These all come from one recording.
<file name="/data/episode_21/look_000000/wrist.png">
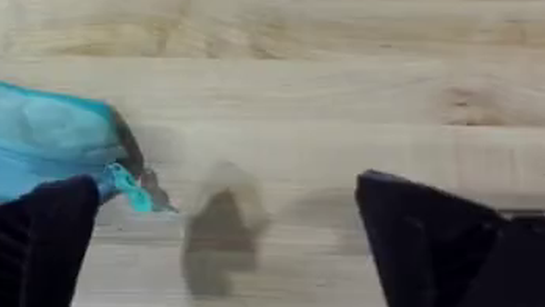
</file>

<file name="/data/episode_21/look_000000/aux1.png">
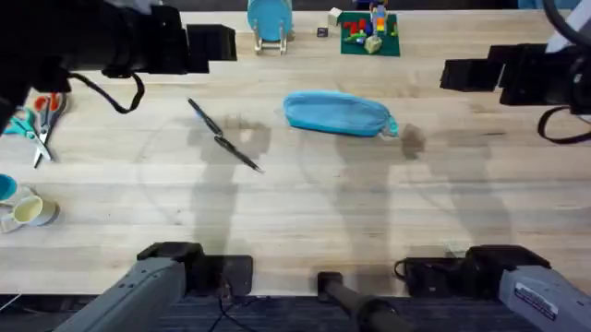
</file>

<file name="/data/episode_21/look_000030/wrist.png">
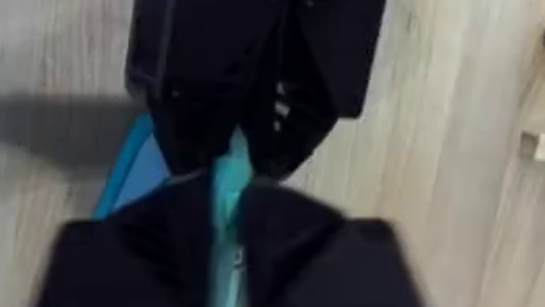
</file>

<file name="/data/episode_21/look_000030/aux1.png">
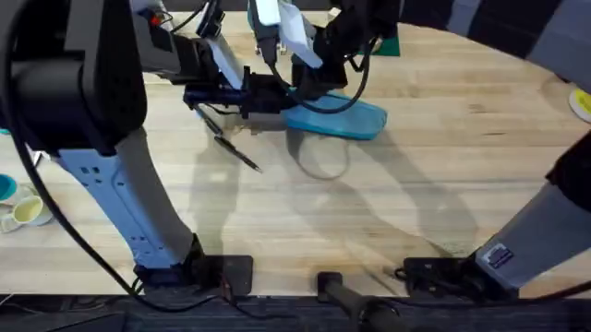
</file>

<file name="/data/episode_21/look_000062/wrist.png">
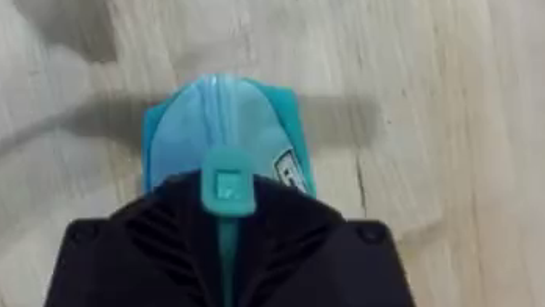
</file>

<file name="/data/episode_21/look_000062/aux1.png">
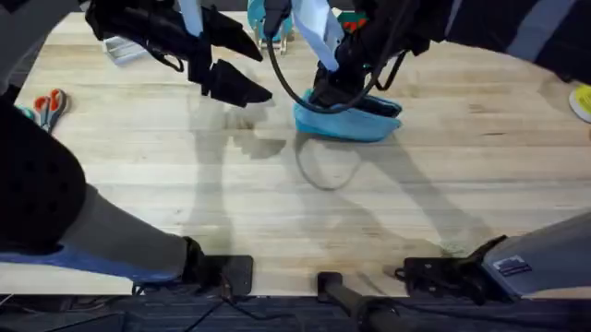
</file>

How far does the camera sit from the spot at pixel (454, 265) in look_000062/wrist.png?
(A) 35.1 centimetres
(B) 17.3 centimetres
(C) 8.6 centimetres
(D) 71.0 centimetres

A

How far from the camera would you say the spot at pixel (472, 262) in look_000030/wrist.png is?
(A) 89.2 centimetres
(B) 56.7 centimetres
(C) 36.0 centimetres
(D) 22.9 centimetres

C

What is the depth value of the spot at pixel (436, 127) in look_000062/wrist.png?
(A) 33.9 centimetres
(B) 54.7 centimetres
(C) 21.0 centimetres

A

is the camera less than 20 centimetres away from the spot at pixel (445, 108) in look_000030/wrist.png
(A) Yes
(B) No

B

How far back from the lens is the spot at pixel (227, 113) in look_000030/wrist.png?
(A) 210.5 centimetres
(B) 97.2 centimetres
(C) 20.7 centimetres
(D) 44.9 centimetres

C

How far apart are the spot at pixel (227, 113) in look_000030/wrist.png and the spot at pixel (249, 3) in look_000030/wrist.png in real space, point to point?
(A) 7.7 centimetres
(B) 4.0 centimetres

B

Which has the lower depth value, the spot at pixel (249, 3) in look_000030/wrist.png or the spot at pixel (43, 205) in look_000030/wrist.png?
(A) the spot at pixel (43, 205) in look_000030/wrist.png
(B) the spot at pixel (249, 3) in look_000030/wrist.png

B

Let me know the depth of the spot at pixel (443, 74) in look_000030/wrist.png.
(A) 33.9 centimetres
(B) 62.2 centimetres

A

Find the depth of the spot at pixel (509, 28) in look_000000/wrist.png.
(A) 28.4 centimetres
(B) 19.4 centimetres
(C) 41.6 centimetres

C

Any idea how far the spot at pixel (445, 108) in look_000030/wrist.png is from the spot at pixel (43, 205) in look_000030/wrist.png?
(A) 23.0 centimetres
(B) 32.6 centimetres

A

